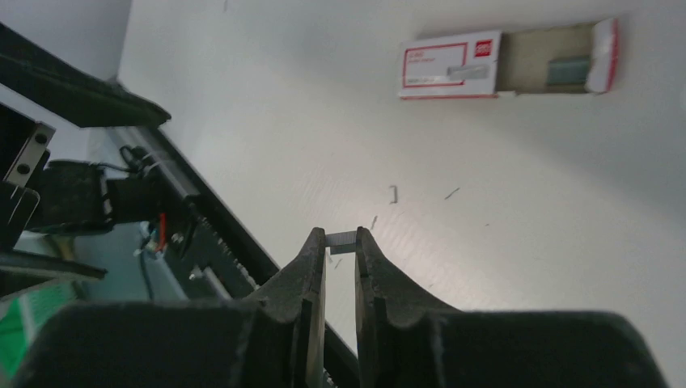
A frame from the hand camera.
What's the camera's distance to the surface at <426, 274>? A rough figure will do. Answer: Roughly 10 inches
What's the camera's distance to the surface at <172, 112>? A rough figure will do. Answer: Roughly 19 inches
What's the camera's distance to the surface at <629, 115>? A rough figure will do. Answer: Roughly 7 inches
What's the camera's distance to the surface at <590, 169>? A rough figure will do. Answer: Roughly 8 inches
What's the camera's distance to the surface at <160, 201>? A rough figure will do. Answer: Roughly 19 inches
